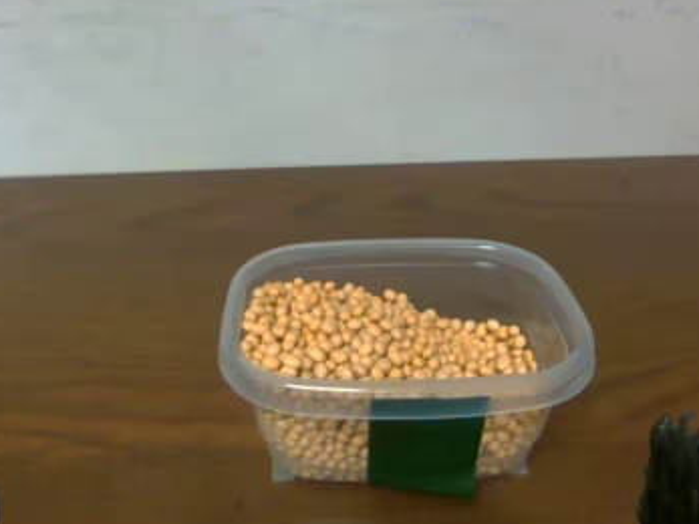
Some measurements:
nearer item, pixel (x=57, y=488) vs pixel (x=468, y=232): pixel (x=57, y=488)
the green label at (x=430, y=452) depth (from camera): 0.27 meters
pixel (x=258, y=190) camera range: 0.57 meters
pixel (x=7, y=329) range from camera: 0.40 meters
